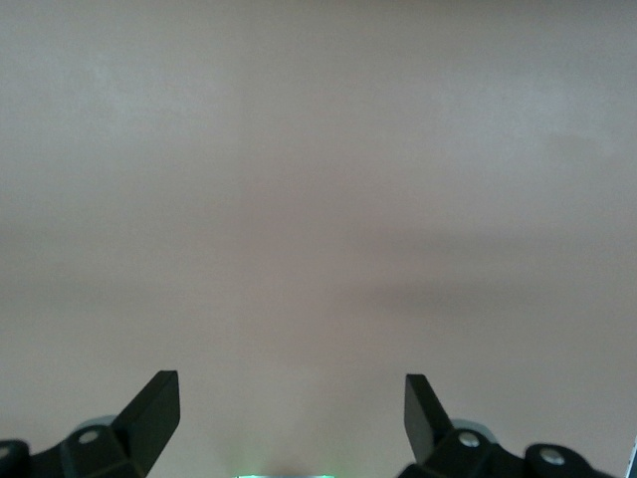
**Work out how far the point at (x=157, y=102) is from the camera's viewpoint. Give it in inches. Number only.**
21.4

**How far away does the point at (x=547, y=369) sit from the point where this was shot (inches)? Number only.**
26.7

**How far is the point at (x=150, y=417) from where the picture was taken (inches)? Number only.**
4.9

